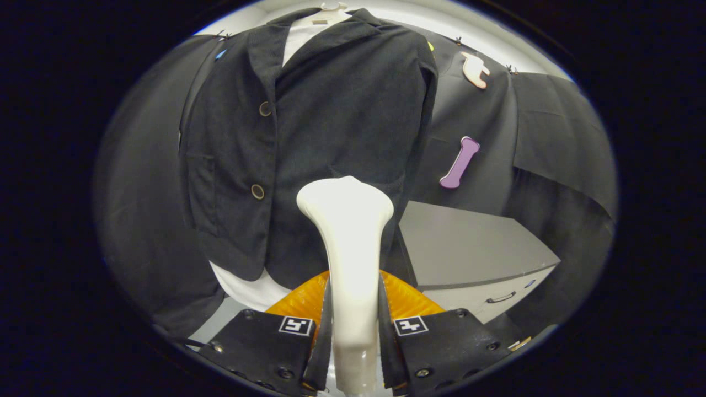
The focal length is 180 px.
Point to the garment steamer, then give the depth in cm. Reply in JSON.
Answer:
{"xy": [346, 243], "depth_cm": 12.3}

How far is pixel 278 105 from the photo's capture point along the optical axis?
0.583 feet

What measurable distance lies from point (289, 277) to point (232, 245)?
116mm

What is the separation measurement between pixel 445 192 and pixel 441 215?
0.435 meters

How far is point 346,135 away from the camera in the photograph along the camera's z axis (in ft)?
0.669

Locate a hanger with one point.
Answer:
[332,6]

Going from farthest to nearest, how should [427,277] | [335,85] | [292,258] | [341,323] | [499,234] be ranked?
[499,234] → [292,258] → [427,277] → [335,85] → [341,323]

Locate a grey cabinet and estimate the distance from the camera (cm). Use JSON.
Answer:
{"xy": [469, 248], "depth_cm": 29.2}

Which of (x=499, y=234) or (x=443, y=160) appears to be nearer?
(x=499, y=234)

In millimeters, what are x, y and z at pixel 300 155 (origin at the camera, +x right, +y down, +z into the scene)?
(-71, -71, 207)

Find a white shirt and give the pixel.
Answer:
(300,36)

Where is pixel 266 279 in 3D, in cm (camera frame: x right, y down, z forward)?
(-16.4, 15.1, 26.8)

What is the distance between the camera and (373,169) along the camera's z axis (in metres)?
0.217

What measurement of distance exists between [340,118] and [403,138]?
0.083 metres

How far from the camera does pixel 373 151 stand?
212 mm

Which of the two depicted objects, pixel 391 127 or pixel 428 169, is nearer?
pixel 391 127

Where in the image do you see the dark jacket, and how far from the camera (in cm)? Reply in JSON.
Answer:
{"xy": [314, 137], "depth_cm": 20.2}

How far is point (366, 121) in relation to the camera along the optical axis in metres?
0.200

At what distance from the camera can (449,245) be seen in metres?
0.292

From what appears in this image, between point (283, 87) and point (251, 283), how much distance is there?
14.74 inches

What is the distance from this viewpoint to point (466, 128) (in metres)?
0.619

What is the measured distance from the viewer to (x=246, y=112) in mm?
175
